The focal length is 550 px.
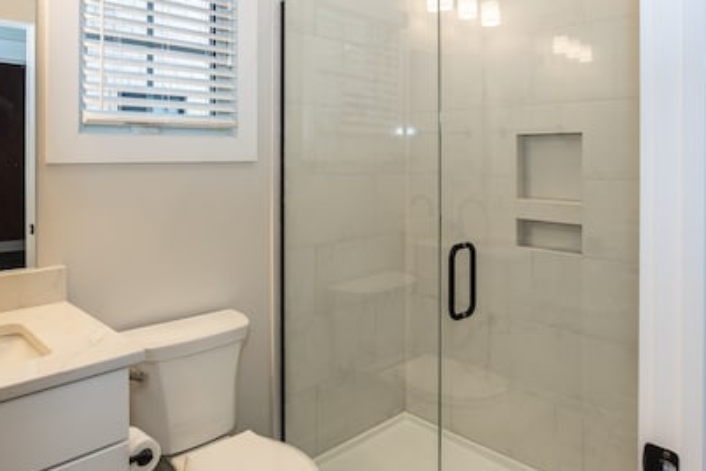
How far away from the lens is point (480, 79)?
2237 mm

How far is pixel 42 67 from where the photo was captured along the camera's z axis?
5.03 ft

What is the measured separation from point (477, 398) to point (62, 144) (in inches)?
73.2

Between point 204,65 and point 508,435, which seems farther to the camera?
point 508,435

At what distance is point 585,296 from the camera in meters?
2.09

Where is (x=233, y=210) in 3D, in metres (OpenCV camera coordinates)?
(-0.45, -0.09, 2.07)

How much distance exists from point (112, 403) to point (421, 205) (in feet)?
5.12

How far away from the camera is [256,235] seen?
2.16 m

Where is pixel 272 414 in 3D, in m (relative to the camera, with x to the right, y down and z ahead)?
(-0.33, 0.72, 2.29)

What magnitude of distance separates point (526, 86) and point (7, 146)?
70.4 inches

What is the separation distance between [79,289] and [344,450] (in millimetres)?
1314

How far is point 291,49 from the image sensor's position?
220cm

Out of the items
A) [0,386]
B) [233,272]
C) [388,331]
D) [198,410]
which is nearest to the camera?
[0,386]

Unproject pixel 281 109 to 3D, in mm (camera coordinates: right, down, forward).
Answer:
(-296, -516, 2218)

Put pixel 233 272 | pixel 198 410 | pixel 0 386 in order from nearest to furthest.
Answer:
pixel 0 386
pixel 198 410
pixel 233 272

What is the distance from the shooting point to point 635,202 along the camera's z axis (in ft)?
6.35

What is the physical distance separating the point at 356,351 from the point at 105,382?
4.44 ft

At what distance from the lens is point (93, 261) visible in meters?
1.69

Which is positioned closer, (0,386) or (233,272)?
(0,386)

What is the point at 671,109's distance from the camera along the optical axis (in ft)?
2.59

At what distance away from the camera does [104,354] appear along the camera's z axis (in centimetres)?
122

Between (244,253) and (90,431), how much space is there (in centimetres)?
100
